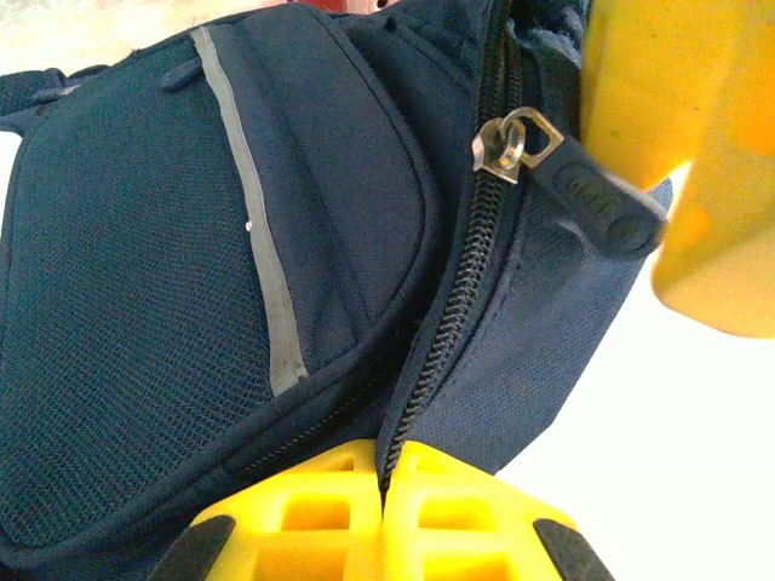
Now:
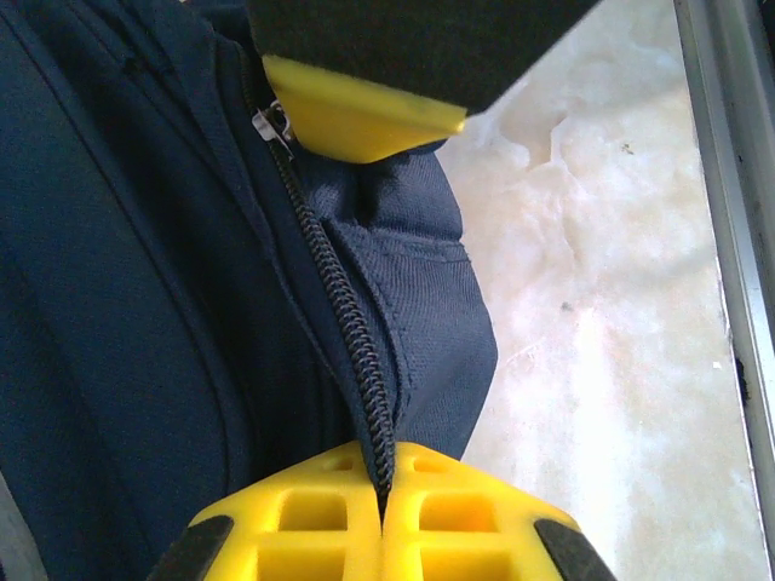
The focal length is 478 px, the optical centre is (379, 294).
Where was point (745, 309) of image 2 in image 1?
out of view
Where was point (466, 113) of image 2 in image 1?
moved
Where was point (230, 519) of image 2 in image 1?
on the gripper
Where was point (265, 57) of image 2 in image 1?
moved
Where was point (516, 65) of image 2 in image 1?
moved
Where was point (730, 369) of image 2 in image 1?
out of view
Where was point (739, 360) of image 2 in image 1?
out of view
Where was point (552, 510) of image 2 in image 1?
on the gripper
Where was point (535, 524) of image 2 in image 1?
on the gripper
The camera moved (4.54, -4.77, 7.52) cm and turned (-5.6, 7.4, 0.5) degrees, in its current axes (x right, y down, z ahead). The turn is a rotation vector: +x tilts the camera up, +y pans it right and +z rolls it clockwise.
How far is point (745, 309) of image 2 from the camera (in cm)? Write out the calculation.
Same point in image 1: out of view, so can't triangulate
Depth ≈ 18.0 cm
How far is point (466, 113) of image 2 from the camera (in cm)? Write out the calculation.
Same point in image 1: it moved, so can't triangulate
Depth ≈ 7.7 cm
